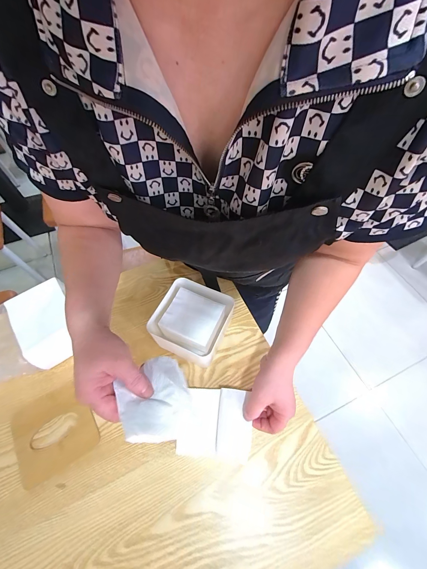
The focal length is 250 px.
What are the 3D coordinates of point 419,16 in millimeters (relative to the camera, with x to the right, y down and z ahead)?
(102, -133, 125)

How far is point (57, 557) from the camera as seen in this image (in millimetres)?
355

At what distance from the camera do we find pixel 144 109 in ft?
0.56

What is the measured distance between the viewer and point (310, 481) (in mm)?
397

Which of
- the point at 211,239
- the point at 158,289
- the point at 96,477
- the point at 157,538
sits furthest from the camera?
the point at 158,289

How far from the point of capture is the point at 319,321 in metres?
0.37

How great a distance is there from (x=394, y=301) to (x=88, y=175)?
1.77 meters

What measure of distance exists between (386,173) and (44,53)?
25.4 cm

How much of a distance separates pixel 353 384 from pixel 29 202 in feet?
7.72

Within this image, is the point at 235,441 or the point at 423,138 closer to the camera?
the point at 423,138

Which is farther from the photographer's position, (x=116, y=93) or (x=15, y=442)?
(x=15, y=442)

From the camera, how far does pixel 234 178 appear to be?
227mm

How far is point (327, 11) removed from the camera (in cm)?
11.8

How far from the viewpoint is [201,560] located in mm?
355

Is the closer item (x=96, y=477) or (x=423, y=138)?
(x=423, y=138)

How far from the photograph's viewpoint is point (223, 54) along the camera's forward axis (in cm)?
15.7

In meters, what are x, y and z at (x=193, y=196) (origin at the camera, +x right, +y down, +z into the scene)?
(-0.021, -0.092, 0.265)

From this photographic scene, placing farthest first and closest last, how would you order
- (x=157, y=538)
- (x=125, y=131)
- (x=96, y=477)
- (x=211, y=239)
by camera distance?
1. (x=96, y=477)
2. (x=157, y=538)
3. (x=211, y=239)
4. (x=125, y=131)

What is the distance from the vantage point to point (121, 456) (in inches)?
16.43

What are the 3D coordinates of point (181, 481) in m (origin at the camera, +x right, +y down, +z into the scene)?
(-0.050, 0.311, 0.399)

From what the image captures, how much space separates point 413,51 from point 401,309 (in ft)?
5.61

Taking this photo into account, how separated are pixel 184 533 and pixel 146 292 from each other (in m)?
0.42

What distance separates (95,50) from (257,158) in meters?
0.12
